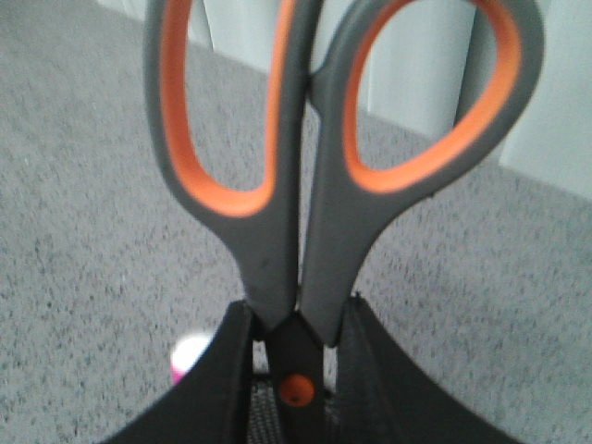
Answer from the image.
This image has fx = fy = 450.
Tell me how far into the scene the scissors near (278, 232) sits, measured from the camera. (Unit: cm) 9.1 cm.
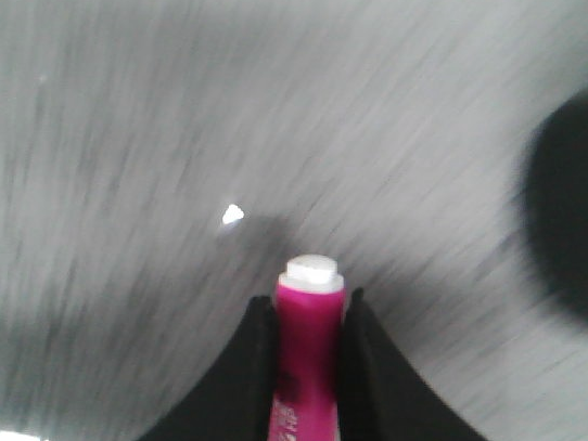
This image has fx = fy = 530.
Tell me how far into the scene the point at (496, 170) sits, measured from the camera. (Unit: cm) 17.3 cm.
